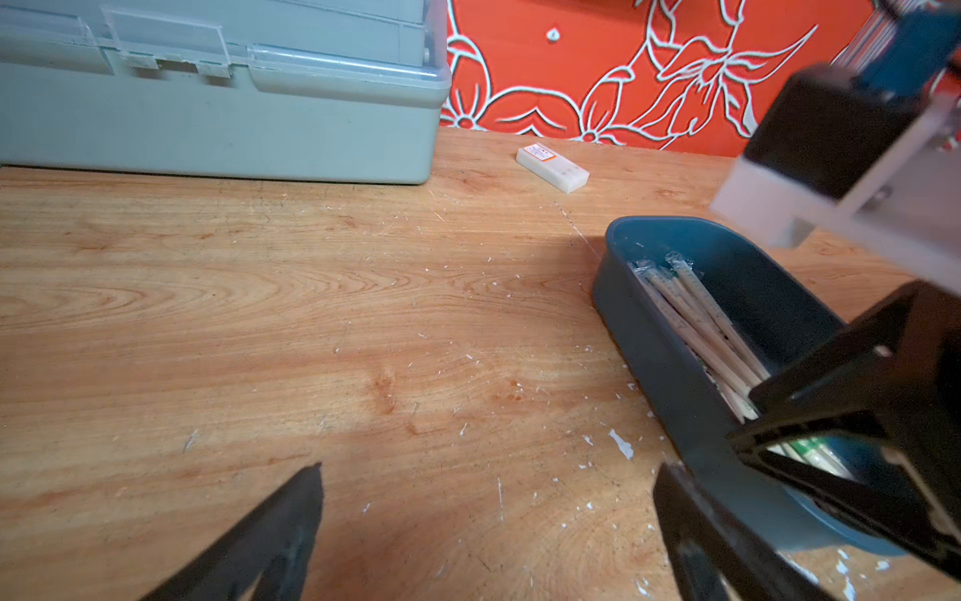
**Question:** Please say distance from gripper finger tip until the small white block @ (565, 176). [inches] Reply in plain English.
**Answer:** Around 16.3 inches to the small white block @ (565, 176).

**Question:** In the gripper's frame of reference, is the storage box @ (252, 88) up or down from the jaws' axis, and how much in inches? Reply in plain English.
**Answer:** 4.0 inches up in the wrist view.

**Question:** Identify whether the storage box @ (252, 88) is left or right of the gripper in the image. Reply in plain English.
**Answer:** I'd say left.

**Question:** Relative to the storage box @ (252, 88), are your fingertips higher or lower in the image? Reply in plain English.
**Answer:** In the image, the fingertips appear lower than the storage box @ (252, 88).

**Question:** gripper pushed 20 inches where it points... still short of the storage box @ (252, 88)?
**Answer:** No

